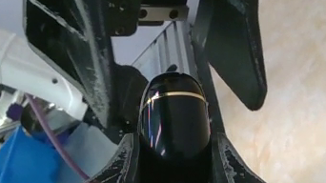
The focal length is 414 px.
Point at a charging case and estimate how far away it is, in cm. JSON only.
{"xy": [173, 126], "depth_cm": 12.7}
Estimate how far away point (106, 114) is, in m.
0.160
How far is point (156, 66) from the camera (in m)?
0.789
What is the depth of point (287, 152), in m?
0.427
